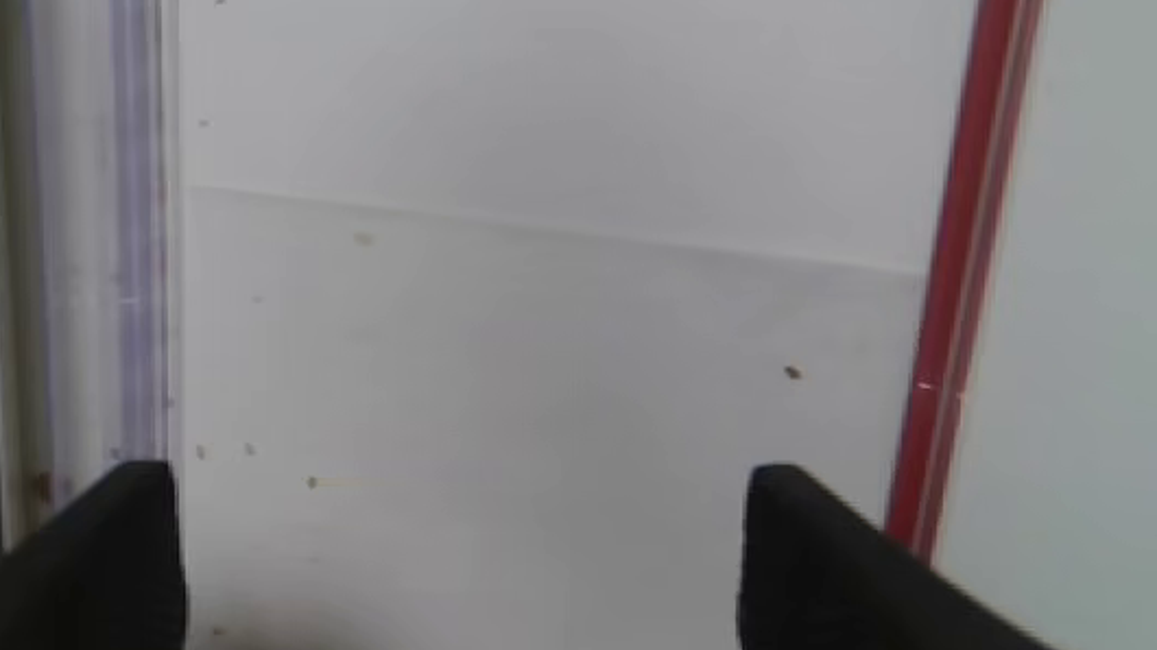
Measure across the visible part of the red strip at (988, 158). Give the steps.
True size ≈ 1.1 cm
Endpoints: (951, 152), (1011, 163)
Size in the image = √((1011 − 951)² + (163 − 152)²) = 61 px
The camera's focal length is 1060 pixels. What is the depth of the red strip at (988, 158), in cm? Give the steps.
Distance = focal length × true size / size in the image = 1060 × 1.1 / 61 = 19.1 cm
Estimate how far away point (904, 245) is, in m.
0.209
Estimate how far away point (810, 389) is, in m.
0.218
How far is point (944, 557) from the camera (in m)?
0.225
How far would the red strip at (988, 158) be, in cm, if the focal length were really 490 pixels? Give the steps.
Distance = focal length × true size / size in the image = 490 × 1.1 / 61 = 8.8 cm
